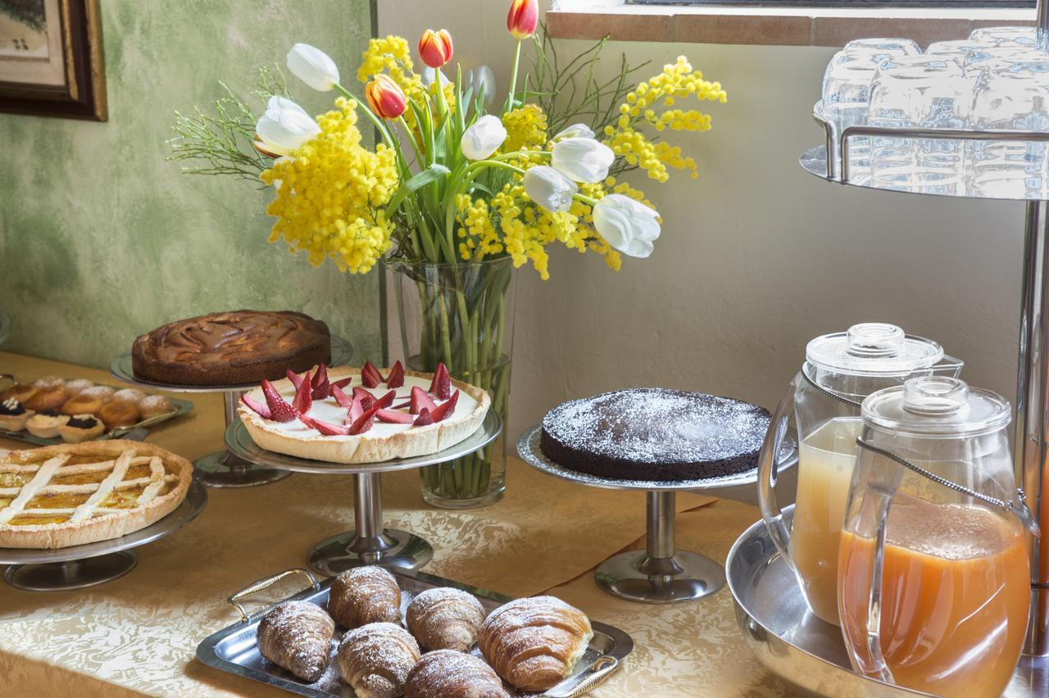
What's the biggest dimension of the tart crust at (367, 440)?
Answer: 25 cm.
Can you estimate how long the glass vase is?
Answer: 30 cm.
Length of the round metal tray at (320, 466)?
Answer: 30 cm.
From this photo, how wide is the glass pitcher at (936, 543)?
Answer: 18 cm.
